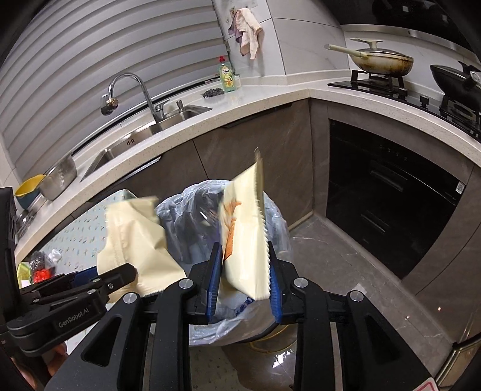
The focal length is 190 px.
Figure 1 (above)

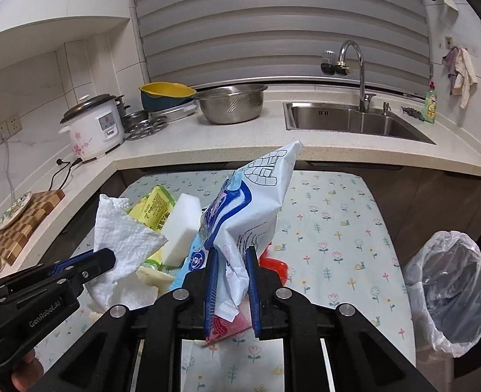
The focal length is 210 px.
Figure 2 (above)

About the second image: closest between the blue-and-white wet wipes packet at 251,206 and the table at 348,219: The blue-and-white wet wipes packet
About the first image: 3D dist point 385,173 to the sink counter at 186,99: 105.9cm
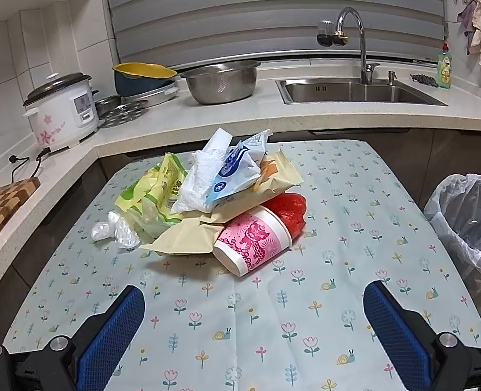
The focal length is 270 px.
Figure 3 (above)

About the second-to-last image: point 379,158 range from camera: 45.7cm
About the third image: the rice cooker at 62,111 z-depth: 67.4cm
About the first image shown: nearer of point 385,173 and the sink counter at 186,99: Point 385,173
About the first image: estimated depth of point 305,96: 63.3cm
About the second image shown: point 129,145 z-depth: 70.4cm
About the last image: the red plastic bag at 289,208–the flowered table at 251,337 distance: 17.8cm
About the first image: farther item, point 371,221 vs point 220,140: Point 371,221
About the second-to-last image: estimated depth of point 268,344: 20.6cm
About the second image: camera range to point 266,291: 8.2cm
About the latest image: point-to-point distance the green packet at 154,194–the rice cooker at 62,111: 56.3cm
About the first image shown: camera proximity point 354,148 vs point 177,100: Point 354,148
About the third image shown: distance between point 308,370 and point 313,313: 7.0cm
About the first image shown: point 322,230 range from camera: 105.0cm
